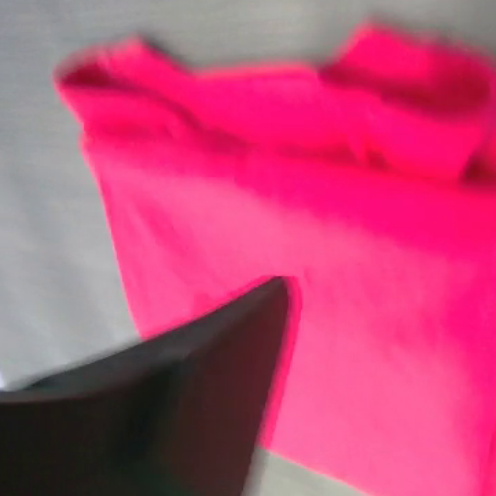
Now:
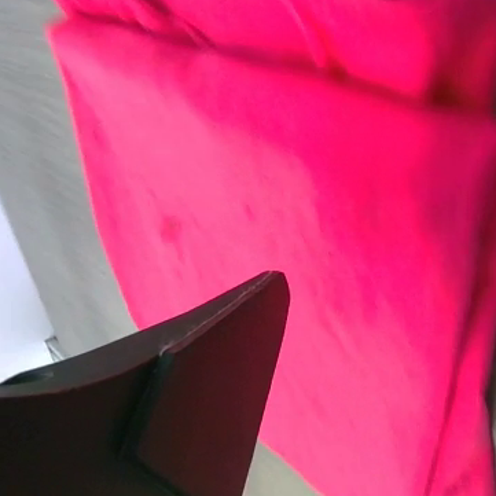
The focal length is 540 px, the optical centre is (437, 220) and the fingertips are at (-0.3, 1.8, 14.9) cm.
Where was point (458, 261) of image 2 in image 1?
out of view
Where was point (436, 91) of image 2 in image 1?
[467, 171]
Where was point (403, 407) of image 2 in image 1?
[465, 407]
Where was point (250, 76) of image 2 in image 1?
[290, 169]
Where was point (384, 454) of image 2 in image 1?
[445, 450]
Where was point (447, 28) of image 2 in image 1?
[478, 132]
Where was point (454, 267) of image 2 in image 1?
[495, 297]
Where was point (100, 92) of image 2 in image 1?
[137, 193]
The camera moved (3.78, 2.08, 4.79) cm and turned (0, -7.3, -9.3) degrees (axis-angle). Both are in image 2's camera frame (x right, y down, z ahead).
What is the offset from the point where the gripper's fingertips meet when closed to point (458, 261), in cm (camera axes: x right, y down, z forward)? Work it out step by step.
Same point in image 1: out of view, so can't triangulate
Depth ≈ 15.0 cm
Right of the camera = (x - centre x) * depth / focal length = (458 - 437) * 15.0 / 540 = 0.6 cm
Down from the camera = (y - centre y) * depth / focal length = (261 - 220) * 15.0 / 540 = 1.1 cm
Offset = (right, down, depth) - fingertips = (0.6, 1.1, 15.0) - (-0.3, 1.8, 14.9) = (0.9, -0.7, 0.1) cm
Is that point where the fingertips would close? maybe
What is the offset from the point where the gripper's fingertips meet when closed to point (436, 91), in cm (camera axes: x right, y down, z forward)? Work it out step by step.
Same point in image 1: (467, 171)
Lens distortion: small
Without the rotation = (467, 171) rotated by (0, 7.3, 9.3) degrees = (544, 181)
Parallax in x = 544 - 436 = 108 px
Pixels from centre = 544 - 437 = 107 px
Depth = (focal length * move right - pixels from centre * move ahead) / parallax = (540 * 3.78 - 107 * 4.79) / 108 = (2041.2 - 512.53) / 108 = 1528.67 / 108 = 14.2 cm
Right of the camera = (x - centre x) * depth / focal length = (436 - 437) * 14.2 / 540 = 0.0 cm
Down from the camera = (y - centre y) * depth / focal length = (91 - 220) * 14.2 / 540 = -3.4 cm
Offset = (right, down, depth) - fingertips = (0.0, -3.4, 14.2) - (-0.3, 1.8, 14.9) = (0.3, -5.2, -0.7) cm
Is that point where the fingertips would close? no
